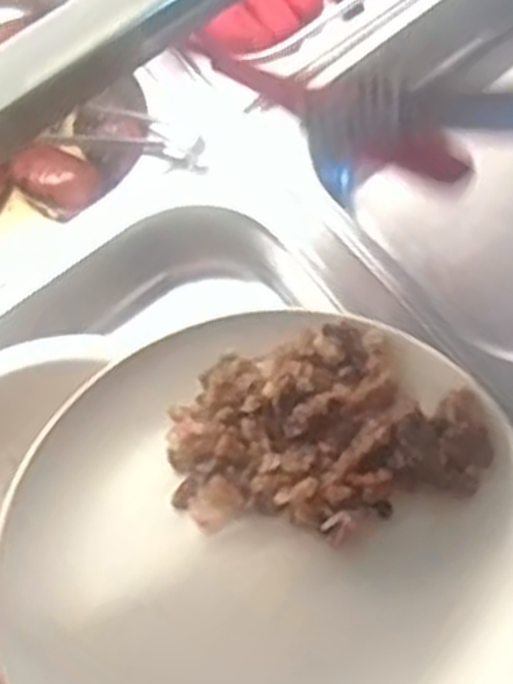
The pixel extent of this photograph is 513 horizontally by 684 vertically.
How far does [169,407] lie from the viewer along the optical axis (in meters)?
0.511

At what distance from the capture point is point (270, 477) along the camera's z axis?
0.476m

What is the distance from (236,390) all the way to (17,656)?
140 millimetres

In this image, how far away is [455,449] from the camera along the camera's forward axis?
47.1 cm

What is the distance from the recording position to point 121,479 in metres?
0.495

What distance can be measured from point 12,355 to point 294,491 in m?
0.232

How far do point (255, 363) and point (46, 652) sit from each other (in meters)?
0.152

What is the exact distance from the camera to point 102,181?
70.5cm

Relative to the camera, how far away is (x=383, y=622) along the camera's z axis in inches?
17.83

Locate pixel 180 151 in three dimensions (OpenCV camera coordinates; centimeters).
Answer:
(-4.8, -12.0, 67.4)

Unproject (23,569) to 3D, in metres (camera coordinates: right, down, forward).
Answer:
(-0.094, 0.092, 0.465)

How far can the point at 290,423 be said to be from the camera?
1.591 feet

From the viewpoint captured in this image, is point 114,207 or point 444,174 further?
point 114,207

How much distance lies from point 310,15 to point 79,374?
0.305m

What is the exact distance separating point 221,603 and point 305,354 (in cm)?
11.6

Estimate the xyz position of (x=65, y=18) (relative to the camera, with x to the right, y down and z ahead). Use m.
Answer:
(-0.072, -0.122, 0.402)

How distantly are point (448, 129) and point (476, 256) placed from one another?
9.52 inches

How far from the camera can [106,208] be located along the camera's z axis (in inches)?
27.34

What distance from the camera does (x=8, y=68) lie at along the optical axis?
40.3cm

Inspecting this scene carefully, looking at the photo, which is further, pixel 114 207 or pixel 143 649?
pixel 114 207
